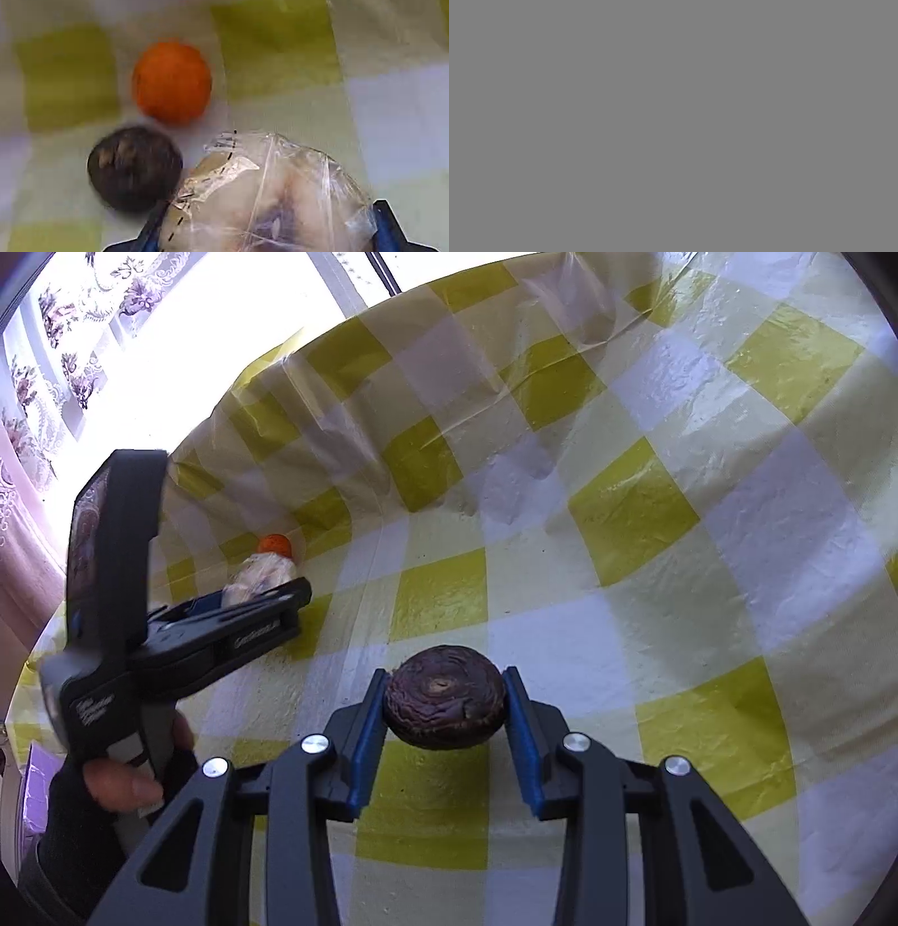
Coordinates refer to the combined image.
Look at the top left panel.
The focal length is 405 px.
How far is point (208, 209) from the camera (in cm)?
10.8
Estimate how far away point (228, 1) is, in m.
0.188
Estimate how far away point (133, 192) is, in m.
0.158
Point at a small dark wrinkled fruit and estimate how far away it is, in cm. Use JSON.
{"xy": [134, 167], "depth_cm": 15.9}
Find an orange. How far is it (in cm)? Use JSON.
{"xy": [172, 82], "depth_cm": 18.2}
